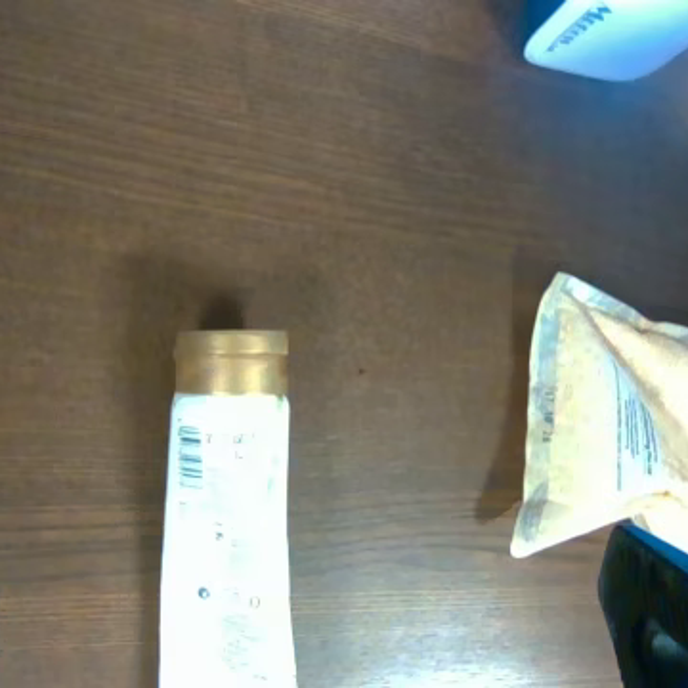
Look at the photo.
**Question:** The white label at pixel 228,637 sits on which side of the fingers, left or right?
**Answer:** left

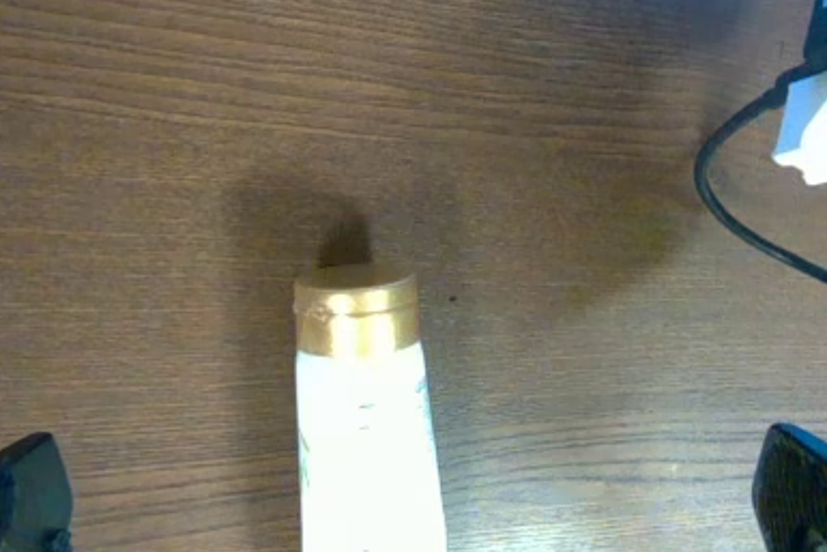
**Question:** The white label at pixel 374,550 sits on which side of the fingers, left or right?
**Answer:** left

